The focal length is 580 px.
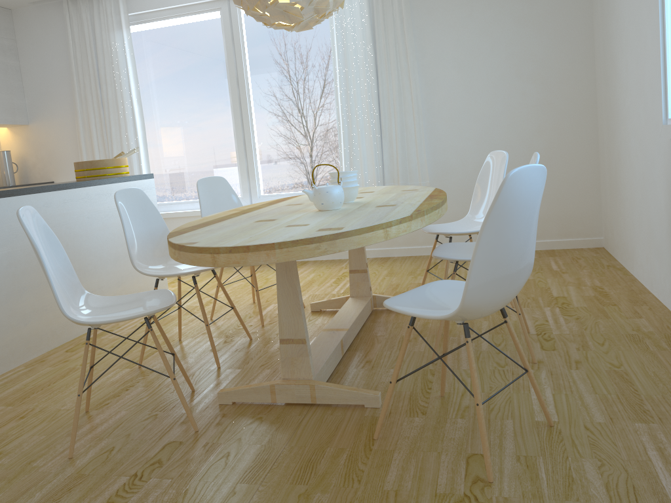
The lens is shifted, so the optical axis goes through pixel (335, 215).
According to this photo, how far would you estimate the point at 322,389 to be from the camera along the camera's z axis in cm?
227

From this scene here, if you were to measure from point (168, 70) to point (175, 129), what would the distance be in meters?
0.57

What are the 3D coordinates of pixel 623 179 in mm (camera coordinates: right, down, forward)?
(1927, -235, 3881)

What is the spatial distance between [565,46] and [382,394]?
3481mm

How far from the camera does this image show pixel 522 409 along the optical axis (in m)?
2.10

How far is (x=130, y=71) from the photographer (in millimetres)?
5531

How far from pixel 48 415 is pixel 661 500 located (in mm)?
2271

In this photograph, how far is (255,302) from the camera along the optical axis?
4011 millimetres

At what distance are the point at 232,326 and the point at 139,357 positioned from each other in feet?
2.21

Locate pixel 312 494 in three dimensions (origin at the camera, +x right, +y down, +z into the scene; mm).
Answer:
(-68, 822, 1706)

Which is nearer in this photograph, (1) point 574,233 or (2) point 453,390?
(2) point 453,390

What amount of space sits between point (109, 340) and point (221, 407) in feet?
4.60

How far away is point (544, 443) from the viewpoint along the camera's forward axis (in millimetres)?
1858

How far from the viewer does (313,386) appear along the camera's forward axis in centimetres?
228

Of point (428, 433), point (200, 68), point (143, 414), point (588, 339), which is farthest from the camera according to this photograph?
point (200, 68)

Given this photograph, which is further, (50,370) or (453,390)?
(50,370)

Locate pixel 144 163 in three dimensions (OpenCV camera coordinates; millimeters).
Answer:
(-1851, -499, 5620)

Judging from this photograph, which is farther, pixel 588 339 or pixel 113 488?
pixel 588 339

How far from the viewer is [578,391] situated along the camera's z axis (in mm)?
2203

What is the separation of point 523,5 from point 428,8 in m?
0.76

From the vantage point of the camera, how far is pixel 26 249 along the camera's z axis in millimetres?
3247

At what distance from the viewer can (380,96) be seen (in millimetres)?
4943

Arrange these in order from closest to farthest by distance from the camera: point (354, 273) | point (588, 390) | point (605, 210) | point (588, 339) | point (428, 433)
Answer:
point (428, 433), point (588, 390), point (588, 339), point (354, 273), point (605, 210)
